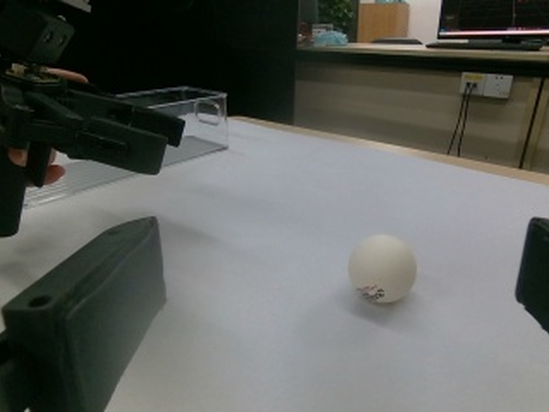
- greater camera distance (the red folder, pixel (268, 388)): Can't see any red folder.
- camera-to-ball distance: 202 millimetres.
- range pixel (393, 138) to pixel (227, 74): 839 millimetres.
